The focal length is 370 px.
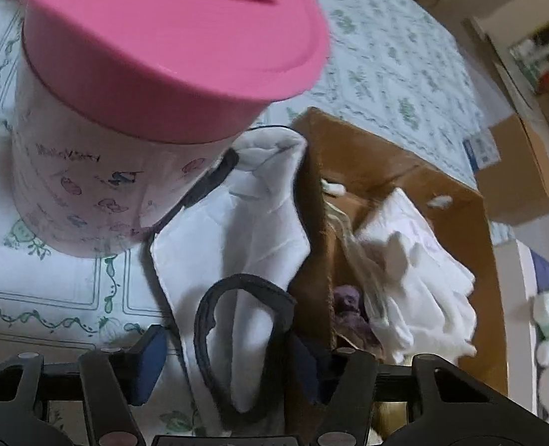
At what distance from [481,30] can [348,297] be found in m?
1.796

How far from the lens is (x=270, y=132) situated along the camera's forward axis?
0.571 feet

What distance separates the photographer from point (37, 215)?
12.2 centimetres

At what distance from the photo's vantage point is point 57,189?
0.099 m

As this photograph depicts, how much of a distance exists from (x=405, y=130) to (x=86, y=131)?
369 millimetres

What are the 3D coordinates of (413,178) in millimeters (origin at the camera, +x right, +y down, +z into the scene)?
(103, -33, 262)

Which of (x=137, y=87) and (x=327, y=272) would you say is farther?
(x=327, y=272)

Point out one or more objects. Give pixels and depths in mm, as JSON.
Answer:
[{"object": "cup", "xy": [127, 49], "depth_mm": 50}, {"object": "box", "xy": [402, 159], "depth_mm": 237}, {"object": "black strap", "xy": [251, 283], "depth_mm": 144}]

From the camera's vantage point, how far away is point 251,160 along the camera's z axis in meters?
0.178

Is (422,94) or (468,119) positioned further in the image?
(468,119)

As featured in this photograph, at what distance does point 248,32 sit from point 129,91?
0.98 inches

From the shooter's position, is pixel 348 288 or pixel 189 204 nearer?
pixel 189 204

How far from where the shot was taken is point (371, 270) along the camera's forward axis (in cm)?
22.0

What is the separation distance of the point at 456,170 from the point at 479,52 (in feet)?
4.179

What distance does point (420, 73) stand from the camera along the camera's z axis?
484mm

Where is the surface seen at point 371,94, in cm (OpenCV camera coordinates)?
(10.3, -13.3, 36.4)

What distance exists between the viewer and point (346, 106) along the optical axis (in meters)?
0.322

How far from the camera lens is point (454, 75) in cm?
60.2
